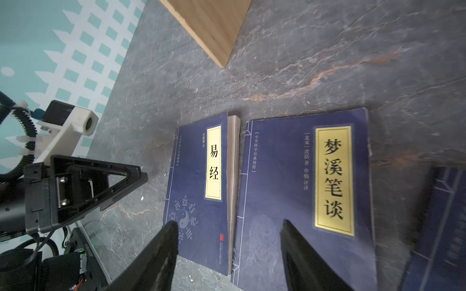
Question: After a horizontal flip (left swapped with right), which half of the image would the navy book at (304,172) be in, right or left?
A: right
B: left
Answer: B

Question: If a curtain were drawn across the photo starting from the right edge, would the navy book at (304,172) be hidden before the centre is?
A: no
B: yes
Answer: B

